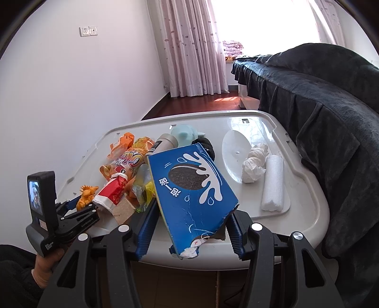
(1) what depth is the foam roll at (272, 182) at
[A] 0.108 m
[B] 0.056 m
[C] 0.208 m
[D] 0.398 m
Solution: [C]
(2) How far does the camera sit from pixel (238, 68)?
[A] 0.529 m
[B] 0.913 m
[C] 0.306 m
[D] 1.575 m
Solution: [B]
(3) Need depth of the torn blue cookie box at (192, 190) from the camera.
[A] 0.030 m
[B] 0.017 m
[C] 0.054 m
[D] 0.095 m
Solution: [D]
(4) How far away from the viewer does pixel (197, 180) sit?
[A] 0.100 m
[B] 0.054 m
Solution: [A]
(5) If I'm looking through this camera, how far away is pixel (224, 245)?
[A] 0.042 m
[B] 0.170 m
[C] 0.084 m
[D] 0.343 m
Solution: [B]
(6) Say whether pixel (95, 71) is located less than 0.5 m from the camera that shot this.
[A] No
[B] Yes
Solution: [A]
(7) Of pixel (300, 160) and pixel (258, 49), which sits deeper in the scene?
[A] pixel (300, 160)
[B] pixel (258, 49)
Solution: [B]
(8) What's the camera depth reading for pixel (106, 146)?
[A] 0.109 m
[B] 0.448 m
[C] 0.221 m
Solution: [B]
